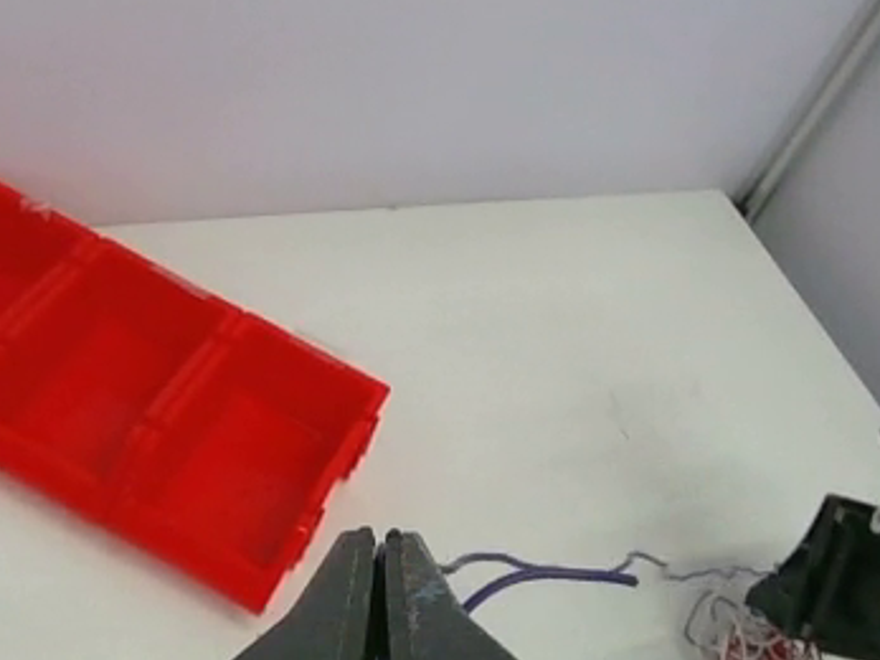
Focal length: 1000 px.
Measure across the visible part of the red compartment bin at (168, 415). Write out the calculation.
Actual size ≈ 18.0 cm
Opposite edges: (28, 480), (148, 262)
Apparent size = √((148 - 28)² + (480 - 262)²) = 249 px
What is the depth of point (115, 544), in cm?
67.1
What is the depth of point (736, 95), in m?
0.983
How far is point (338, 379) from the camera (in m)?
0.711
